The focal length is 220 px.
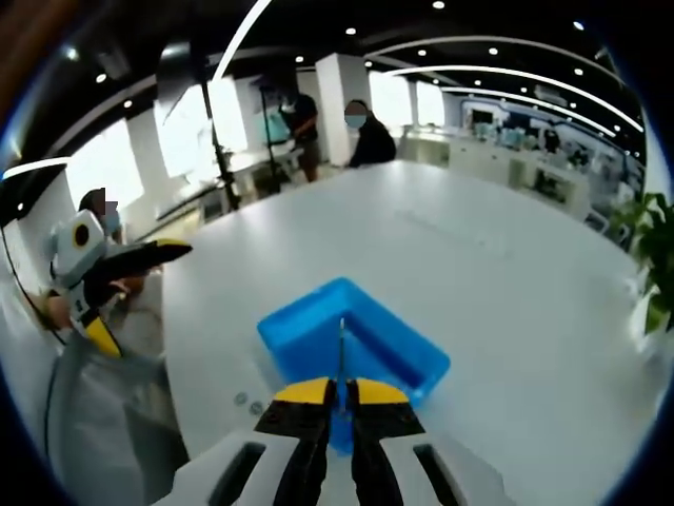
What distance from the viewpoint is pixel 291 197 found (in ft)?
2.374

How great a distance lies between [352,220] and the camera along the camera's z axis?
0.520m

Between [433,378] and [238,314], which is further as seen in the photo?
[238,314]

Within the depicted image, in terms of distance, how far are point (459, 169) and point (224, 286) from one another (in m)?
2.600

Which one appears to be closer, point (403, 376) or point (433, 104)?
point (403, 376)

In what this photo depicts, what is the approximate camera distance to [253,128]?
10.470 ft

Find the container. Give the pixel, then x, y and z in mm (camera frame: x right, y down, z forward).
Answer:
[317, 329], at (-28, 76, 277)

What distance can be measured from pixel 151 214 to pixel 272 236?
401.3 cm

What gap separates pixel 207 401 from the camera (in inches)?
7.90

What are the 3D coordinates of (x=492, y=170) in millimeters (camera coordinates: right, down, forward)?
(1588, -1033, 1761)

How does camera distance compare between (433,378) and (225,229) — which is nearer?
(433,378)

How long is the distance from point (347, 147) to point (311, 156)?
1.394m

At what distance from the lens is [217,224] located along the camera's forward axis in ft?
2.112

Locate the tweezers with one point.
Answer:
[341,343]

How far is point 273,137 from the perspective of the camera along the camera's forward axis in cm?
161.9

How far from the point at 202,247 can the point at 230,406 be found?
0.464 metres

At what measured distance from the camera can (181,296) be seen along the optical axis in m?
0.364

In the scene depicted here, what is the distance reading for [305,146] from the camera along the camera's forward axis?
2.158 meters

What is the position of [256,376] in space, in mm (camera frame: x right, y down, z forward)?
(-99, 127, 231)
